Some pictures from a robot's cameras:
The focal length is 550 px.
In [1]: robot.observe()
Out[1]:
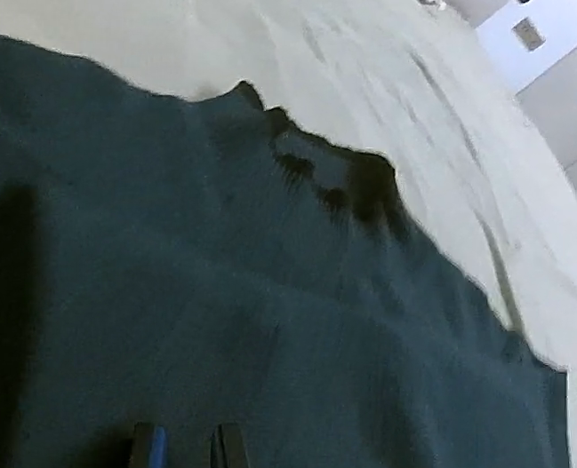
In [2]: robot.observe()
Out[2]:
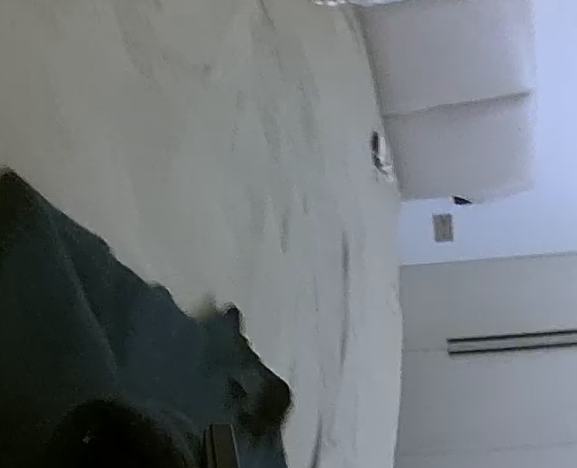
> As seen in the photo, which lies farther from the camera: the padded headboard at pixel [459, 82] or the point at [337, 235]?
The padded headboard at pixel [459, 82].
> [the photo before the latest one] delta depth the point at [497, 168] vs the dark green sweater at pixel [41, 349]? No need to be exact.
I'd say 0.63 m.
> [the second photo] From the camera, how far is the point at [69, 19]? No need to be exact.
It's about 0.23 m away.
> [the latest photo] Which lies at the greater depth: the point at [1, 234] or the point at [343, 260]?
The point at [343, 260], by depth.
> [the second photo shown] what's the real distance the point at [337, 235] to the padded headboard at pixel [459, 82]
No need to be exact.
1.12 m
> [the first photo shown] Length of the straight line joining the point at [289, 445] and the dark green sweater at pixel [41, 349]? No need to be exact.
They're about 0.08 m apart.
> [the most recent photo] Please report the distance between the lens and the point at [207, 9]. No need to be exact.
Estimated at 0.42 m.
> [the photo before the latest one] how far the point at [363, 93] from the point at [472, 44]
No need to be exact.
approx 1.14 m
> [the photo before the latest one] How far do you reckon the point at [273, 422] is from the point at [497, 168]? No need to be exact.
Close to 0.68 m.
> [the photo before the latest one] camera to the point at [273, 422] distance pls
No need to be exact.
Roughly 0.15 m from the viewpoint.
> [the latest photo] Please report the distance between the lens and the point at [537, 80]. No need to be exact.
About 1.80 m from the camera.
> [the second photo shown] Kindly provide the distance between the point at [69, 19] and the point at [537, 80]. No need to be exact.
Roughly 1.91 m in a straight line.
